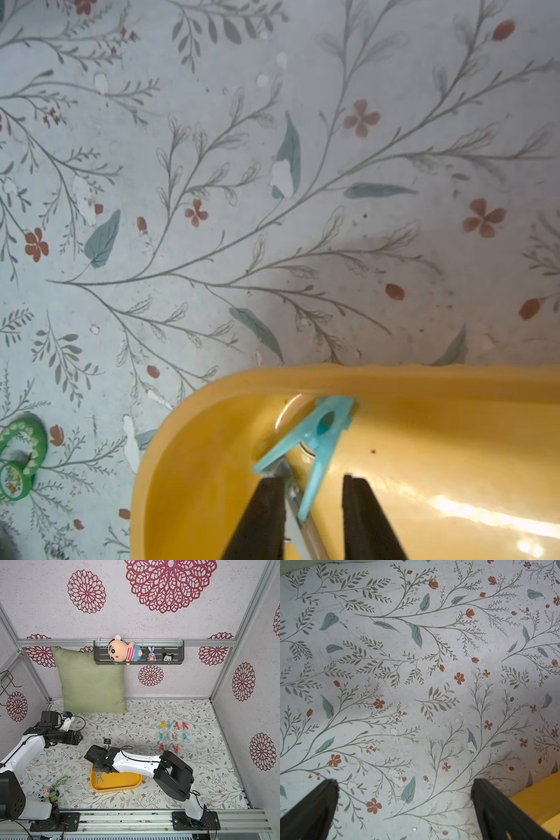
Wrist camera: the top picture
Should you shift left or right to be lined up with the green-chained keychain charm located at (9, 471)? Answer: left
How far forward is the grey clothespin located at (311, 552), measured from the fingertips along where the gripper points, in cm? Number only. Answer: 2.4
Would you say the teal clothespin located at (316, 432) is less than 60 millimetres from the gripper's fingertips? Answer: Yes
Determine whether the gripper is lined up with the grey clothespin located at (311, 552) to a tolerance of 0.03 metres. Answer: No
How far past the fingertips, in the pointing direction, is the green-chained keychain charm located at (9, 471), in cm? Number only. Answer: 7.8
